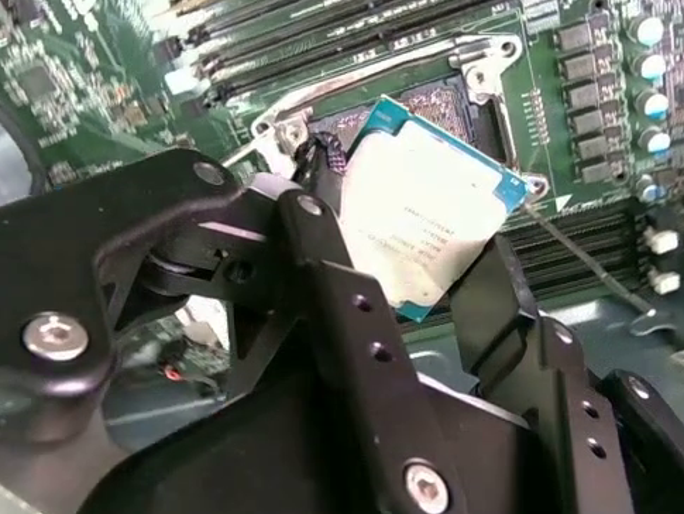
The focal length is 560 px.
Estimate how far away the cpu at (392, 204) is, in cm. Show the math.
True size ≈ 4.3 cm
Edge pixels: (343, 175), (478, 255)
Size in pixels = √((478 - 343)² + (255 - 175)²) = 157 px
Depth = focal length × true size / size in pixels = 560 × 4.3 / 157 = 15.3 cm
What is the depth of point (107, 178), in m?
0.092
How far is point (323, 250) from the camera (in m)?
0.102
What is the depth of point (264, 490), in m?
0.063
